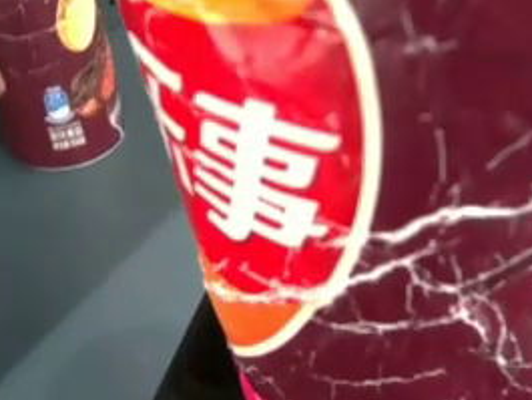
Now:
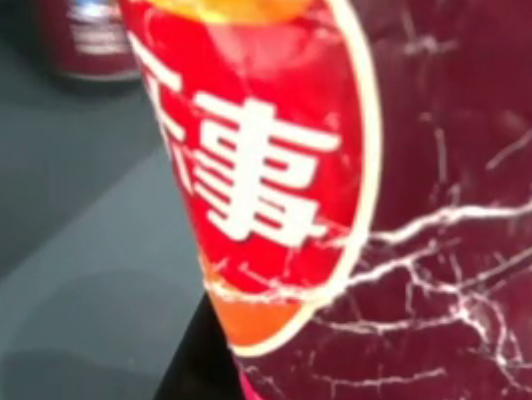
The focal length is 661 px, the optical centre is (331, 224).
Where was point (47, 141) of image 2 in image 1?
[62, 217]
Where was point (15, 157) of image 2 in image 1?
[32, 235]
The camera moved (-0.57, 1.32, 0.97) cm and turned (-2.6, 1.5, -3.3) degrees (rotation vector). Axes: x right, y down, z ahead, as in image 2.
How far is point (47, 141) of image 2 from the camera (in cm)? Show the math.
In image 1: (62, 217)
Lens distortion: small
With the camera's turn undone = (62, 217) rotated by (2.6, -1.5, 3.3) degrees = (43, 171)
Parallax in y = 171 - 141 = 30 px
Pixels from centre = 171 - 224 = -53 px
Depth = (focal length × move down - pixels from centre × move ahead) / parallax = (661 × 1.32 - (-53) × 0.97) / 30 = (872.52 - (-51.41)) / 30 = 923.93 / 30 = 30.8 cm
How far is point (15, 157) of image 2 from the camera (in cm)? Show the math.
In image 1: (32, 235)
Lens distortion: small
With the camera's turn undone = (32, 235) rotated by (2.6, -1.5, 3.3) degrees = (11, 187)
Parallax in y = 187 - 157 = 30 px
Pixels from centre = 187 - 224 = -37 px
Depth = (focal length × move down - pixels from centre × move ahead) / parallax = (661 × 1.32 - (-37) × 0.97) / 30 = (872.52 - (-35.89)) / 30 = 908.41 / 30 = 30.3 cm
